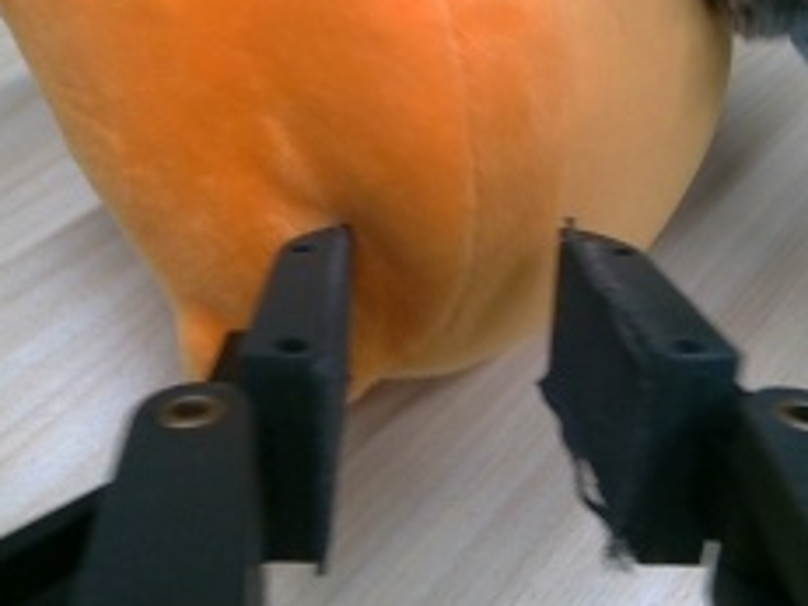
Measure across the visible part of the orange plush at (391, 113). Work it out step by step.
Real size ≈ 12.1 cm
Edge pixels: (57, 113), (715, 113)
Size in the image = 715 − 57 = 658 px
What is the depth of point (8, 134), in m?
0.19
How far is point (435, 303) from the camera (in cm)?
12.0
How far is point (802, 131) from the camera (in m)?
0.22
